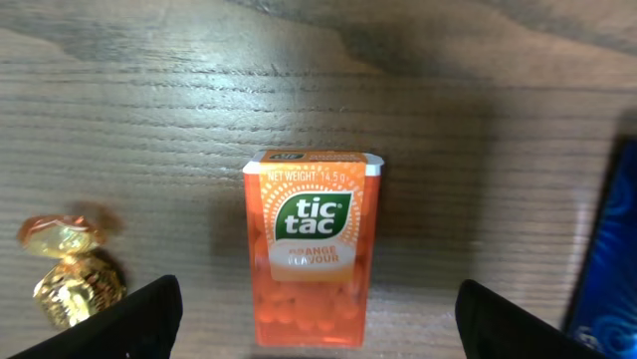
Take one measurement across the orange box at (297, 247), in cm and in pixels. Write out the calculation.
Real size ≈ 3.5 cm
Endpoints: (249, 247), (371, 249)
Size in pixels = √((371 − 249)² + (249 − 247)²) = 122 px
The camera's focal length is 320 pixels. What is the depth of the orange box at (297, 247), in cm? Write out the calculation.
Depth = focal length × real size ÷ size in pixels = 320 × 3.5 ÷ 122 = 9.2 cm
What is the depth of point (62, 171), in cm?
10.2
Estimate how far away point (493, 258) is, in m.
0.110
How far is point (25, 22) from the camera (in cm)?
9.0
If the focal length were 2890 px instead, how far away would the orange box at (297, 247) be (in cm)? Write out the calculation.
Depth = focal length × real size ÷ size in pixels = 2890 × 3.5 ÷ 122 = 82.9 cm
